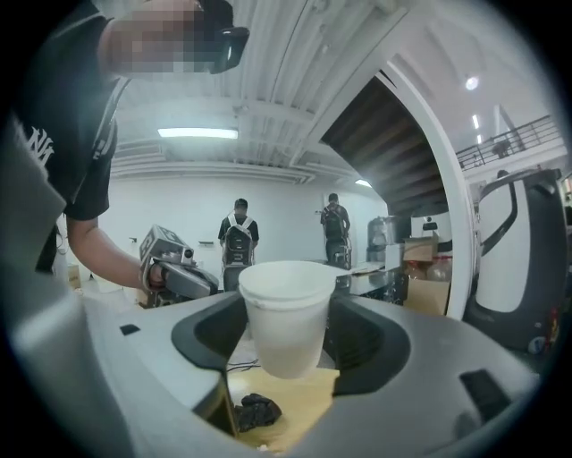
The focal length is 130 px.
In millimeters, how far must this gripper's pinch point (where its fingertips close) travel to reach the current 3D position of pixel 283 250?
2791

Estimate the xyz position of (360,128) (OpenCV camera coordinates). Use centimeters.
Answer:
(102.8, -138.7, 147.5)

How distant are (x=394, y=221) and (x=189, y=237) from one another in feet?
11.348

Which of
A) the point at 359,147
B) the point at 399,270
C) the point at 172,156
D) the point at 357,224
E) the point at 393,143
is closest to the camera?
the point at 399,270

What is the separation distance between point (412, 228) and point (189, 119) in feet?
10.715

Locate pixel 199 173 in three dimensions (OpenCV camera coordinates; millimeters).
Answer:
(-1783, -1162, 2421)

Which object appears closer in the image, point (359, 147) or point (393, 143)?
point (393, 143)

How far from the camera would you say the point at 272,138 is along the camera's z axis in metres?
2.059

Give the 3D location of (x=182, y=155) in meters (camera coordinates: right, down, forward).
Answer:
(-2.090, -1.502, 2.161)

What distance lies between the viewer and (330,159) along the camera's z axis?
2.487 meters

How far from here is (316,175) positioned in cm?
304.7

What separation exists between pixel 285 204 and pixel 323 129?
171.1 cm

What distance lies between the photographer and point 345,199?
3503mm

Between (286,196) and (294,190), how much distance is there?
0.874ft

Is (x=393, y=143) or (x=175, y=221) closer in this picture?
(x=393, y=143)

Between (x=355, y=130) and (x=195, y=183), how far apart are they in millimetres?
3062

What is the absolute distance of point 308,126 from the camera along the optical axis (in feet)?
5.216

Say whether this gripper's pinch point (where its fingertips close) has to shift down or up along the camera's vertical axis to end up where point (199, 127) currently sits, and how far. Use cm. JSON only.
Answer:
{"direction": "up", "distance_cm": 134.0}

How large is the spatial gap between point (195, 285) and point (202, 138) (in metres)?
2.690

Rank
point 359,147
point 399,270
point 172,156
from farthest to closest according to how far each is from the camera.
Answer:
point 172,156, point 359,147, point 399,270

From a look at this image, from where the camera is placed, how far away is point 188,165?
81.58 inches

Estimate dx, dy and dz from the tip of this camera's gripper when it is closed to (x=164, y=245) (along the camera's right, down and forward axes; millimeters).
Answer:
(-205, -25, 82)

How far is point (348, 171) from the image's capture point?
2702 millimetres

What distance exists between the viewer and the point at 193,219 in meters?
2.404

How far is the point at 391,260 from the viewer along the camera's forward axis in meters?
1.176

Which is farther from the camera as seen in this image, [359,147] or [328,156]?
[328,156]

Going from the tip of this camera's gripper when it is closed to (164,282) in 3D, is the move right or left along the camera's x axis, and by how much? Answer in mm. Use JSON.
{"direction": "left", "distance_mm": 181}
